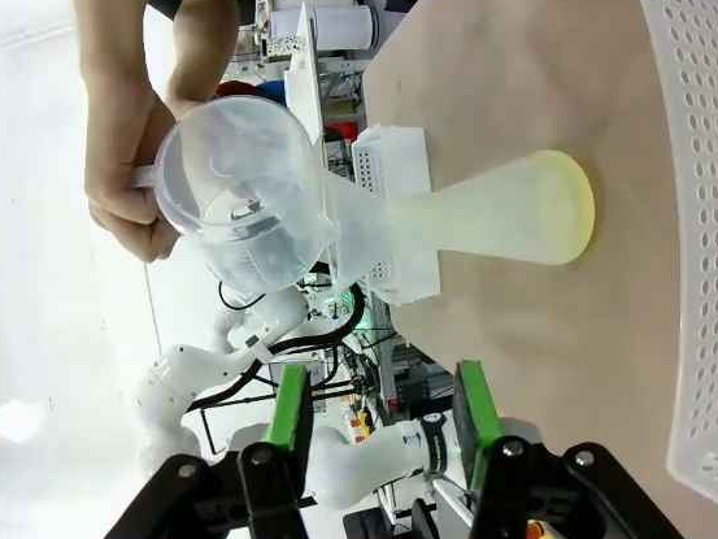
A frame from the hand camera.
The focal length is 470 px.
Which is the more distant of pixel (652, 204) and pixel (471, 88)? Pixel (471, 88).
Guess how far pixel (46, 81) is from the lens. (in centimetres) 390.2 cm.
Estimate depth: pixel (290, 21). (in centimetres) 291.1 cm.
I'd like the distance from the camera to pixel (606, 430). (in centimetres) 37.5 cm.
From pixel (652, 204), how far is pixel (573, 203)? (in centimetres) 7.5 cm.
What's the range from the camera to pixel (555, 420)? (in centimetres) 46.2 cm.
